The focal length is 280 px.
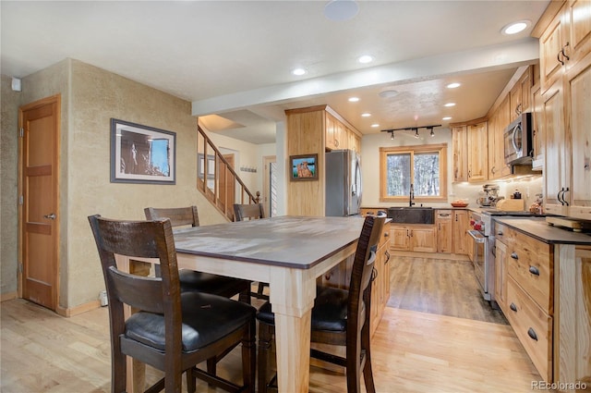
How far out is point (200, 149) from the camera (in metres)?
5.95

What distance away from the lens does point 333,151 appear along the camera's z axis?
169 inches

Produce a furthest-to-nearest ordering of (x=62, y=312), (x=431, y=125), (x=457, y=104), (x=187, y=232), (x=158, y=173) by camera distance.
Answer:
(x=431, y=125) > (x=457, y=104) > (x=158, y=173) > (x=62, y=312) > (x=187, y=232)

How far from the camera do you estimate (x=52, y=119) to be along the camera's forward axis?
2.81 meters

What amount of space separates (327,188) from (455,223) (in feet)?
8.27

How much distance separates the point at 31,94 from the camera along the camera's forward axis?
9.93ft

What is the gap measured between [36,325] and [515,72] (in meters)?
5.28

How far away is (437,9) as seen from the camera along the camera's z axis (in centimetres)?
200

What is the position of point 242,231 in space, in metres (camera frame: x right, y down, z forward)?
(-0.32, 0.21, 1.68)

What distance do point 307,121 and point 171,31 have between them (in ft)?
7.71

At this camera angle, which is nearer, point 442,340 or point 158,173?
point 442,340

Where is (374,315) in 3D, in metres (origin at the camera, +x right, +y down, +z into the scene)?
(0.58, 0.87, 2.03)

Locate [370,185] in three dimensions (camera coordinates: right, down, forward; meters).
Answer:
(1.67, -0.25, 6.17)

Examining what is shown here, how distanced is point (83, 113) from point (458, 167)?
571cm

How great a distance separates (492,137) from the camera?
4.32 metres

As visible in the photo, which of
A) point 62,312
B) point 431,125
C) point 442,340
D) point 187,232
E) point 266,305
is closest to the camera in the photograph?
point 266,305

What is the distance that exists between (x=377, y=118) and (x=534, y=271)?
12.0 feet

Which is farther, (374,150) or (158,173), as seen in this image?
(374,150)

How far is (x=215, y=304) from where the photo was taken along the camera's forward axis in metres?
1.21

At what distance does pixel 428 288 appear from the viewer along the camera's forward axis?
3334 millimetres

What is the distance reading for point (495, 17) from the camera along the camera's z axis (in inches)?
82.0

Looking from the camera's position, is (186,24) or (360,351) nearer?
(360,351)

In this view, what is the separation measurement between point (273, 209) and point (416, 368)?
226 inches
